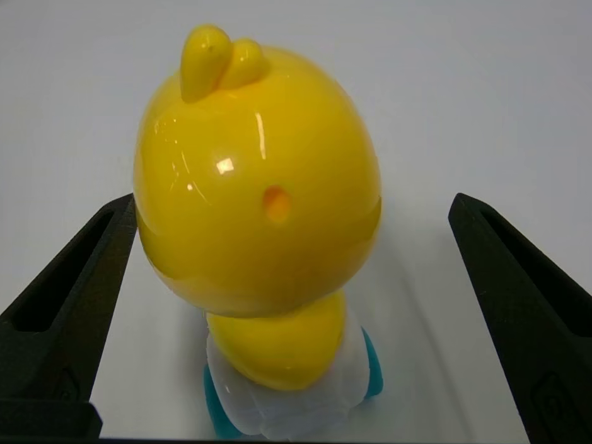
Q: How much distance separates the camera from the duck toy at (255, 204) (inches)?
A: 2.5 in
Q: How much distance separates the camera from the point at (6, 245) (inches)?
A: 7.5 in
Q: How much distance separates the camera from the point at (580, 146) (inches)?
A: 8.8 in
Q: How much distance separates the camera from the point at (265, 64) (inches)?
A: 2.6 in
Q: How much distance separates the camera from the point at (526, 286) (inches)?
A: 3.4 in
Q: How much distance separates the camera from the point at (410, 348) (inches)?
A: 6.4 in
